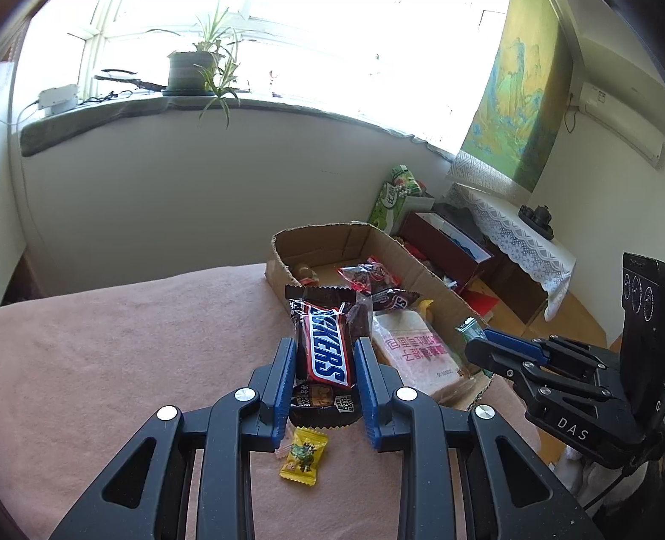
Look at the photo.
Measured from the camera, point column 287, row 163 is 67.4 centimetres away.
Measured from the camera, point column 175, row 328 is 22.6 centimetres away.
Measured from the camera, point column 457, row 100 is 163.6 centimetres away.
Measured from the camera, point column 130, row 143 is 40.3 centimetres away.
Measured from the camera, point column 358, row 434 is 19.3 centimetres away.
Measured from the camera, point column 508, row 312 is 92.5 centimetres away.
